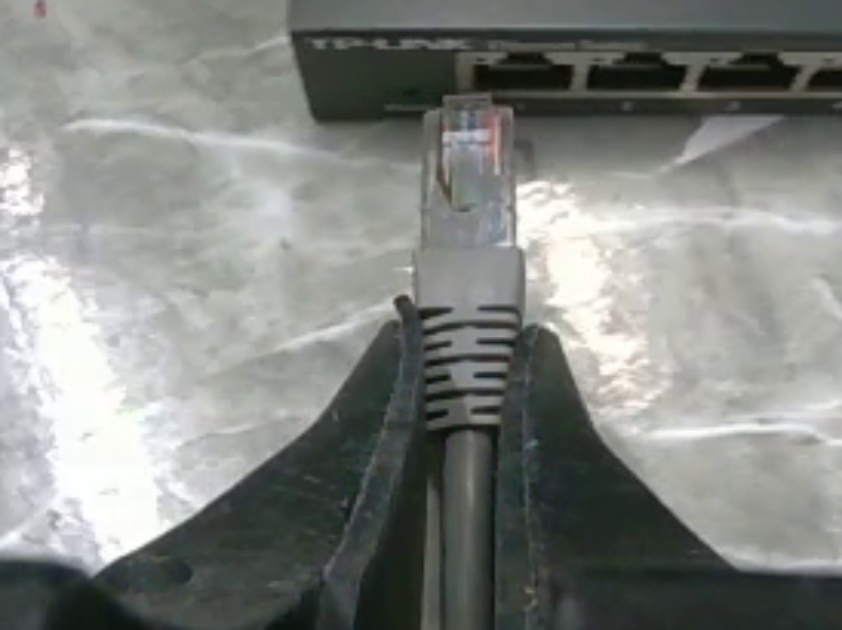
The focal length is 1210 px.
Find the distance between the connector at (471, 259) and the camera.
Answer:
approximately 0.146m
Do you know how wide the connector at (471, 259) is?
Answer:
approximately 0.013m
